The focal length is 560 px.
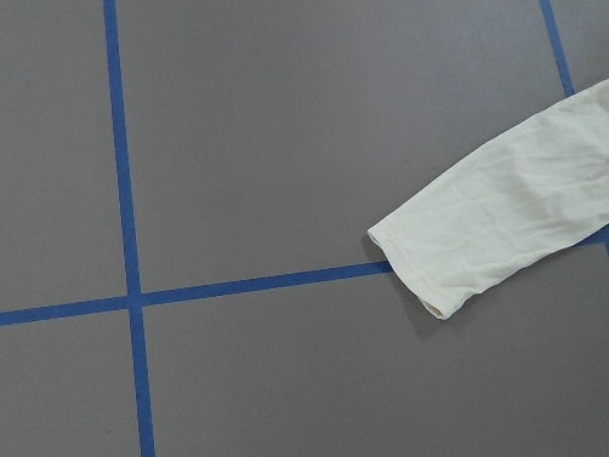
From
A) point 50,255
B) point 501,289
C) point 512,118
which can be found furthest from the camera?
point 512,118

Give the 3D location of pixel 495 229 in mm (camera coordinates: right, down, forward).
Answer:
(160, 1, 470)

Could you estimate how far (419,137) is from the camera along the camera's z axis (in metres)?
0.49

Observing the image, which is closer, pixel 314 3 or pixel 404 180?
pixel 404 180

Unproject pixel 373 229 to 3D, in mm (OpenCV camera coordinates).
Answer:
(55, 1, 454)

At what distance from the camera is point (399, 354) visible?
1.443ft

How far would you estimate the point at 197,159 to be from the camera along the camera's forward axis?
463 millimetres

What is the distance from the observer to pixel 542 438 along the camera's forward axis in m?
0.43

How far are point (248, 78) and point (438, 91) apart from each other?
16.8 cm

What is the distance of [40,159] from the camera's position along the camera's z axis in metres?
0.45

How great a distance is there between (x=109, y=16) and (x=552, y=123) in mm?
396

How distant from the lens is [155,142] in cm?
46.2

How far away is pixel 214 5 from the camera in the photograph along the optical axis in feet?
1.64

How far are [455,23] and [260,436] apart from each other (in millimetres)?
398

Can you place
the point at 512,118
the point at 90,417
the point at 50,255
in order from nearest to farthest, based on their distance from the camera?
the point at 90,417, the point at 50,255, the point at 512,118

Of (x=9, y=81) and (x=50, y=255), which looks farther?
(x=9, y=81)

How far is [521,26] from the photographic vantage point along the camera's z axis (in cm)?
52.9

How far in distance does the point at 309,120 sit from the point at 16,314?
27.5 centimetres

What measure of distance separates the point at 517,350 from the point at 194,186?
0.29m

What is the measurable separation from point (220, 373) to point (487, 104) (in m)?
0.33

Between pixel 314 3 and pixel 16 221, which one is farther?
pixel 314 3

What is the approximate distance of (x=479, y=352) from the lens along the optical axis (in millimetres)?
447

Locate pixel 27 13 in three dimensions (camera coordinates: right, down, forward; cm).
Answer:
(-23.2, -18.0, 47.9)
